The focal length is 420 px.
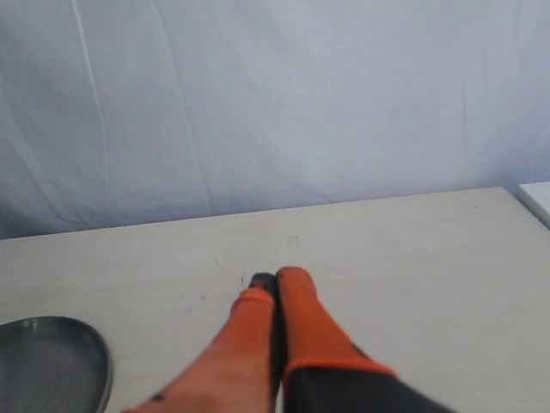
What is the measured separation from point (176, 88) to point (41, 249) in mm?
360

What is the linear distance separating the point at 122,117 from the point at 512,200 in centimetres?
64.0

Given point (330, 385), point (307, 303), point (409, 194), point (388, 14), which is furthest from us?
point (409, 194)

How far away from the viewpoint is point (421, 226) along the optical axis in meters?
0.655

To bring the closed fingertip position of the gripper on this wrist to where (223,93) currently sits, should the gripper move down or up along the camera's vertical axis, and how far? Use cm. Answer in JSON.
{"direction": "up", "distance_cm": 18.4}

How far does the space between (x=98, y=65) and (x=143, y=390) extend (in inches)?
17.92

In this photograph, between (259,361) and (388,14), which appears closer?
(259,361)

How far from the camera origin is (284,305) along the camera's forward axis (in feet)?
0.315

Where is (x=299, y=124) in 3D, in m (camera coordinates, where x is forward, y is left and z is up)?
(0.693, -0.042, 0.107)

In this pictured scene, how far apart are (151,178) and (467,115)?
1.766 feet

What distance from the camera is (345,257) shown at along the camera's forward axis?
61.1cm

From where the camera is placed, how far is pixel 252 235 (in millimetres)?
686

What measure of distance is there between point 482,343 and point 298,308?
447 mm

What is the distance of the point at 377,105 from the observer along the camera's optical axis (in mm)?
678

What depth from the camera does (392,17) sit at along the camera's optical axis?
607 mm

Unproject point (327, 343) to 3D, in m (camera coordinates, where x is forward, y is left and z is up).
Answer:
(0.079, -0.010, -0.029)

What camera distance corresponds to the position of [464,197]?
71.1 centimetres

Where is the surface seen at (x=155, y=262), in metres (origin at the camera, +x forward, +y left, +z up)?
(0.654, 0.183, -0.113)

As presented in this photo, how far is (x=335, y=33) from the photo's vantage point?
617 millimetres

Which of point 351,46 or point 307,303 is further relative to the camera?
point 351,46

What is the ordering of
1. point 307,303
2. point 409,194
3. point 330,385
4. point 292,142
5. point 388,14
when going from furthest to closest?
point 409,194, point 292,142, point 388,14, point 307,303, point 330,385

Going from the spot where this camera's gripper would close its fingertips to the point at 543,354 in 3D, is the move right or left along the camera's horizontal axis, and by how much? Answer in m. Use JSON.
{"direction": "right", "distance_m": 0.276}

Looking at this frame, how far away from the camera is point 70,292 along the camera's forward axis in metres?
0.614

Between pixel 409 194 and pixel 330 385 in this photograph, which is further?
pixel 409 194

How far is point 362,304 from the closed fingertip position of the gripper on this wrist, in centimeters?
43.5

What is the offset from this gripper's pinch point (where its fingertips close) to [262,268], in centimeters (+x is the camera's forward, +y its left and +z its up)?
(49.0, 1.8, -8.1)

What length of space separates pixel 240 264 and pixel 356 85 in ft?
1.072
